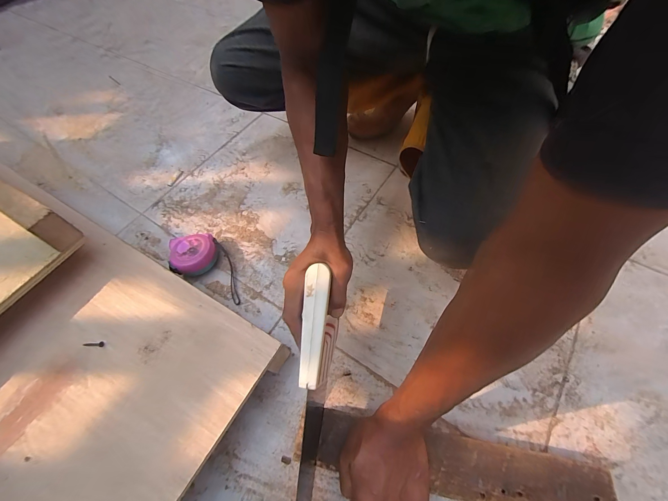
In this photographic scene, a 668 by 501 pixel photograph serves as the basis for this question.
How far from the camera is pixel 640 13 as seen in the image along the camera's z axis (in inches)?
5.38

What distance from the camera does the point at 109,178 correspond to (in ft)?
2.23

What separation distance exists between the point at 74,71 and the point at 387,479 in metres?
1.38

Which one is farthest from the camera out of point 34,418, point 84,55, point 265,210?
point 84,55

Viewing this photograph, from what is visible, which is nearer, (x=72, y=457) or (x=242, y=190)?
(x=72, y=457)

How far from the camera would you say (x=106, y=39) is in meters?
1.06

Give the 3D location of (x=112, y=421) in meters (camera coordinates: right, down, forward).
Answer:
(-0.272, 0.211, 0.347)

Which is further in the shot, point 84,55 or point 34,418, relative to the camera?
point 84,55

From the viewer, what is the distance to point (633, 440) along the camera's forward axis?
14.33 inches

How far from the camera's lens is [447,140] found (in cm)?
35.8

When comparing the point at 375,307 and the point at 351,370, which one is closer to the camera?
the point at 351,370

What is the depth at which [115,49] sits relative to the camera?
1.01m

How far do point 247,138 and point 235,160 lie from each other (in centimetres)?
8.3

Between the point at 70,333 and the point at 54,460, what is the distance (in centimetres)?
15.5

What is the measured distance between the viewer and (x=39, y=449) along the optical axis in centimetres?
33.5

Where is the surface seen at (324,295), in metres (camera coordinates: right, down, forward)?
(-0.010, 0.048, 0.301)

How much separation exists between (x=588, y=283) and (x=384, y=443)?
9.83 inches

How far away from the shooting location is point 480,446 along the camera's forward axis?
0.33 meters

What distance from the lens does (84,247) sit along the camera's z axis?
458 mm

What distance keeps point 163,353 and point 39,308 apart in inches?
7.99

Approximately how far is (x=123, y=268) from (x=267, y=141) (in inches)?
16.85

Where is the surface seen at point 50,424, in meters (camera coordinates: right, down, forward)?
(-0.350, 0.214, 0.348)

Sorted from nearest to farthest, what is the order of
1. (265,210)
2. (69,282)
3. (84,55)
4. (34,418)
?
(34,418) → (69,282) → (265,210) → (84,55)
